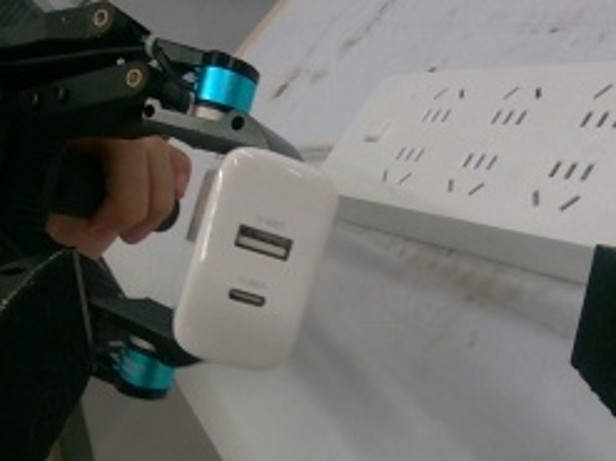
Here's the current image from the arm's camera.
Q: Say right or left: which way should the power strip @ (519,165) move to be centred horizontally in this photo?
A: Left
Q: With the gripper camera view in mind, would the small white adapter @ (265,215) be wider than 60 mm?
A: No
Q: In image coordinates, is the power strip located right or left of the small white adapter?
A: Right
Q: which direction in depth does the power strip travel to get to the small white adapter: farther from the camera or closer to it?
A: Closer
